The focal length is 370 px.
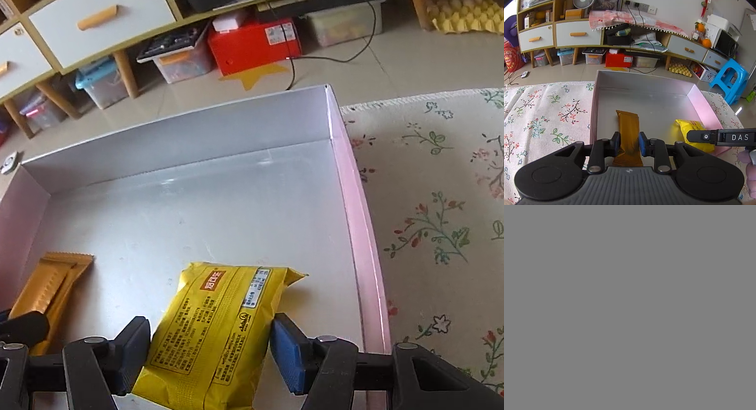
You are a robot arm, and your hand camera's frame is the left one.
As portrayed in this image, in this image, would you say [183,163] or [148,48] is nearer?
[183,163]

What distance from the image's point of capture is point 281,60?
2.907 ft

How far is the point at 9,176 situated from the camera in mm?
970

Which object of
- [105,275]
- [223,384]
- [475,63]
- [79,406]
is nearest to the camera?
[79,406]

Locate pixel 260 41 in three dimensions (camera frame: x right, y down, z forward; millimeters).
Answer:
(28, -403, 843)

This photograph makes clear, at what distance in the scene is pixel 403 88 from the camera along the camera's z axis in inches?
28.36

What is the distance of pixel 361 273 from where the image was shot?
0.162 meters

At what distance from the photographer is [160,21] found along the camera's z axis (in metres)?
0.789

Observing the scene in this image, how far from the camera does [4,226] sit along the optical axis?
0.225 meters

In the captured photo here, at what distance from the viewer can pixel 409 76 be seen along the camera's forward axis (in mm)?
739

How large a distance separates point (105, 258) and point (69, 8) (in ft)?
2.630

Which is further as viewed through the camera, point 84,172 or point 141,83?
point 141,83

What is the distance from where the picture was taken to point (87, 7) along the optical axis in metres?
0.733

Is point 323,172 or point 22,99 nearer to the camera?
point 323,172

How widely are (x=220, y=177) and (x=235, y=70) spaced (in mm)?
741

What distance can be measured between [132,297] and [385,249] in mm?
142

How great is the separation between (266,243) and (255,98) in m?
0.086

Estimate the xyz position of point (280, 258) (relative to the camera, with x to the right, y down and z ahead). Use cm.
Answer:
(1.5, 2.8, 19.4)

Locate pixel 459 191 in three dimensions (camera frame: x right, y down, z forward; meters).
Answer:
(0.119, -0.010, 0.187)

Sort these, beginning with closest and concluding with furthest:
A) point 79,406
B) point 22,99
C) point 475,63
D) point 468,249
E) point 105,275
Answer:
point 79,406, point 468,249, point 105,275, point 475,63, point 22,99

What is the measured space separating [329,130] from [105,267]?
0.168 meters

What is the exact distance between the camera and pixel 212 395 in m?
0.104

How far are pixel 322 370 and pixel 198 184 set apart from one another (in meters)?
0.180
